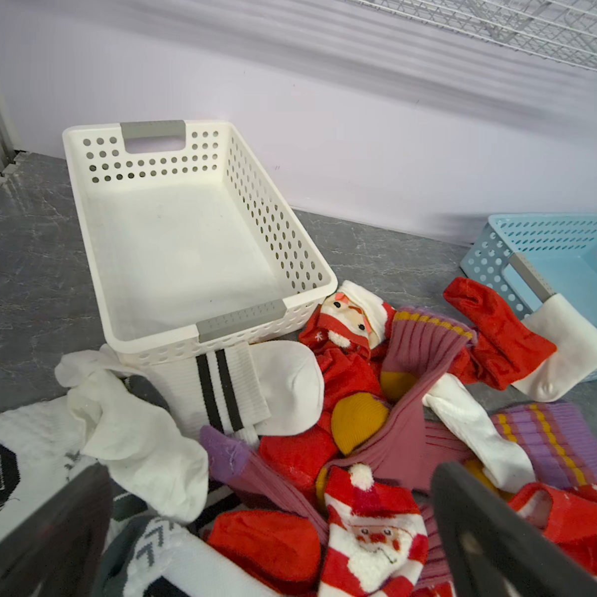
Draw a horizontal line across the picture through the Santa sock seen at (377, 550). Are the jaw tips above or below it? In the picture, the jaw tips are above the Santa sock seen at (377, 550).
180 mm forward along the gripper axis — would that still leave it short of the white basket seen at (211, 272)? Yep
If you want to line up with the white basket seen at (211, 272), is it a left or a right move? Left, no doubt.
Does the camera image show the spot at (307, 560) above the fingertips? Nope.
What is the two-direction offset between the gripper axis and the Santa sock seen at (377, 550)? Shift 77 mm right and 161 mm down.
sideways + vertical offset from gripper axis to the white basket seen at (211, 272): You'd move 62 mm left and 73 mm down.
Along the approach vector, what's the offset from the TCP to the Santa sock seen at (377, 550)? About 68 mm.
